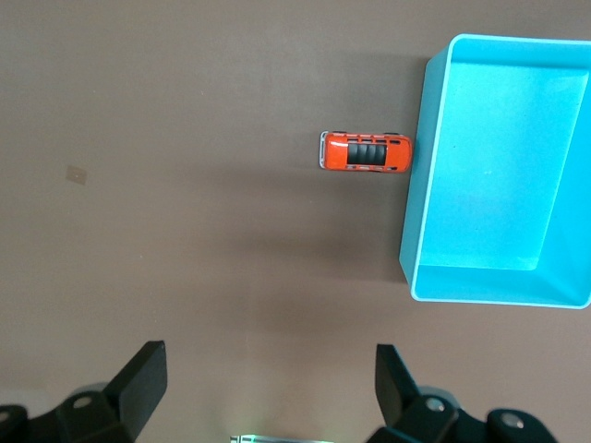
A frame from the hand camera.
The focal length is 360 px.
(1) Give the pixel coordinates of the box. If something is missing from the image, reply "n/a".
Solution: (x=420, y=185)
